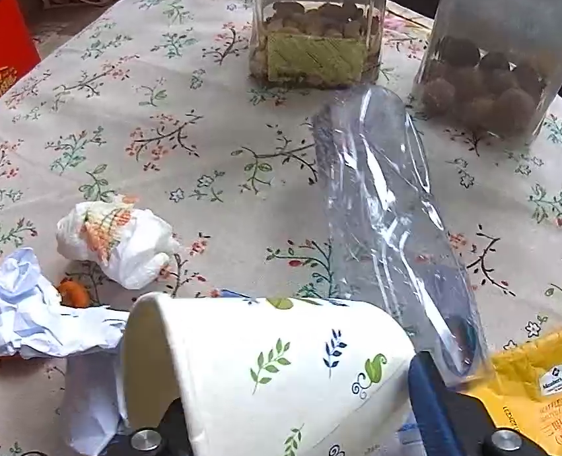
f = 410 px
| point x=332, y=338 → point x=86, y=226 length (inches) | 5.5 |
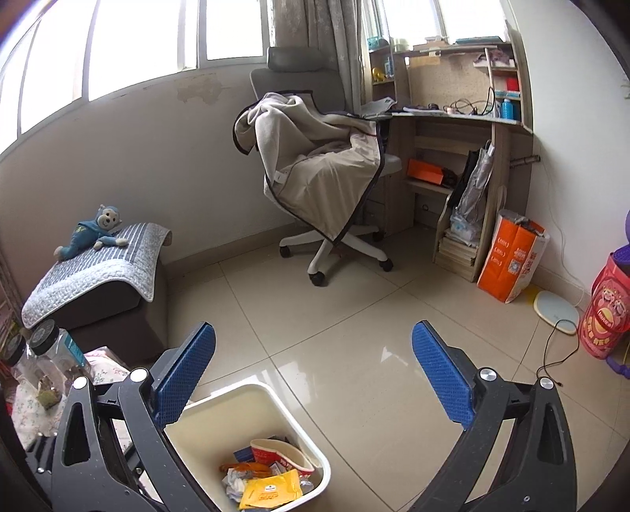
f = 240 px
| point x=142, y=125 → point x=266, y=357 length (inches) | 45.9 |
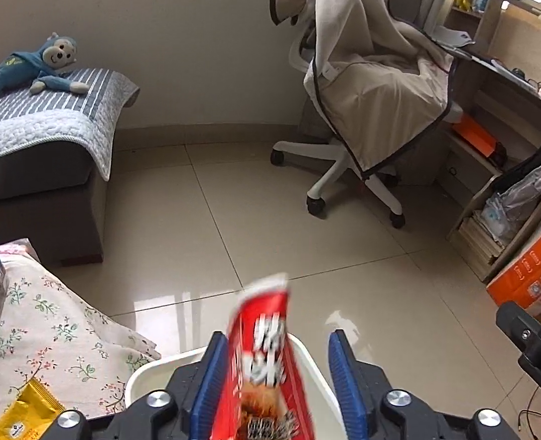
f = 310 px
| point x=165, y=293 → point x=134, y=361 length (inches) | 13.7 |
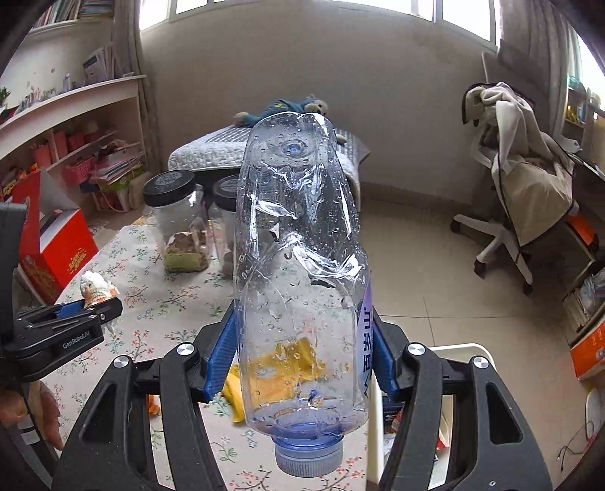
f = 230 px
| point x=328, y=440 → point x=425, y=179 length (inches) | 52.1 |
